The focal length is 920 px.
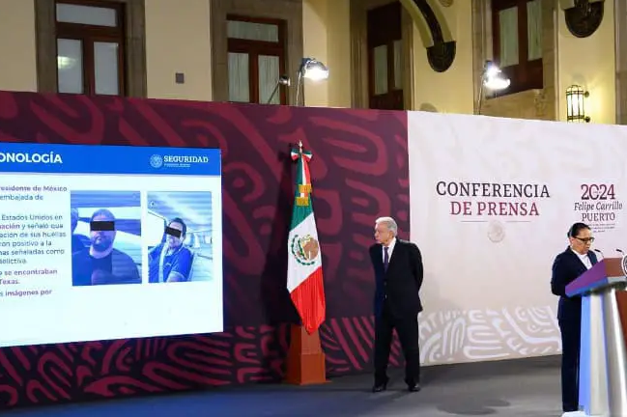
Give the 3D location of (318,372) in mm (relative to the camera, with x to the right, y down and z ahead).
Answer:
(40, 1356, 7655)

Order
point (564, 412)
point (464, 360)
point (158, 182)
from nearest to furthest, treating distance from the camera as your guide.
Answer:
point (564, 412) → point (158, 182) → point (464, 360)

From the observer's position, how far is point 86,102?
6984 mm

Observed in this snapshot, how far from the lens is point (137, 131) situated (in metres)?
7.15

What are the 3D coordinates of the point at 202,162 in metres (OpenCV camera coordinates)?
(-0.89, -0.37, 7.39)

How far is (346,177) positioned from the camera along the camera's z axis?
8.12 metres

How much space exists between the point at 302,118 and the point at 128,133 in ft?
5.18

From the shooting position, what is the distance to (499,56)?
43.2 ft

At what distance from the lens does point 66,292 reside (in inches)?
267

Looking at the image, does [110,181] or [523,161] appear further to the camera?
[523,161]

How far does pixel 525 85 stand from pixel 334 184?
5.55 metres

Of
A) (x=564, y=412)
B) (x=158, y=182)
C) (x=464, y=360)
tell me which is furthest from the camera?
(x=464, y=360)

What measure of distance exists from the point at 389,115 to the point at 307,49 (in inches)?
239

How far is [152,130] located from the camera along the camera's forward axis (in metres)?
7.21

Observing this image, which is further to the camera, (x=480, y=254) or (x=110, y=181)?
(x=480, y=254)

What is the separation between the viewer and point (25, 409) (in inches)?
260

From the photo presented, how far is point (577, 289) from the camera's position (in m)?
5.67

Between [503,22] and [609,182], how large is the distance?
166 inches

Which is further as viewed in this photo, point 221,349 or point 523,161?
point 523,161

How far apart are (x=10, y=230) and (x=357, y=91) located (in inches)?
341

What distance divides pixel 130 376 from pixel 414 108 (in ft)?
24.5

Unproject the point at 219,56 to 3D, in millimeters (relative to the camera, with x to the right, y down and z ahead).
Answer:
(-1342, -2179, 13142)

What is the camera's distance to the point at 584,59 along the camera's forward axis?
1176cm
